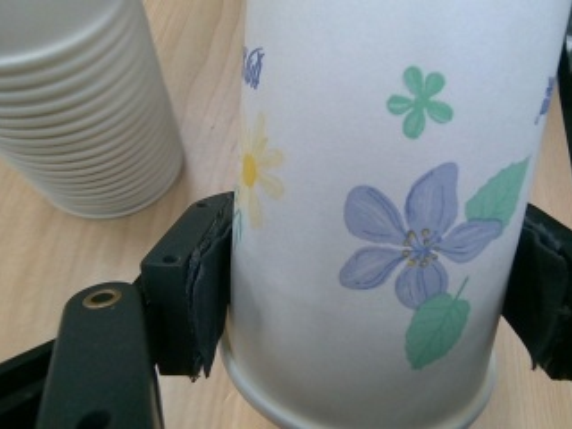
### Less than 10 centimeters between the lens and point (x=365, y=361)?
yes

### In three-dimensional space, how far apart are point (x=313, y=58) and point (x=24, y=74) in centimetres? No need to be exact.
Estimated: 10 centimeters.

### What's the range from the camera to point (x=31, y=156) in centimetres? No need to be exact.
That's 14 centimeters.

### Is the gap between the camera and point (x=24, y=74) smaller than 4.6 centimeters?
no

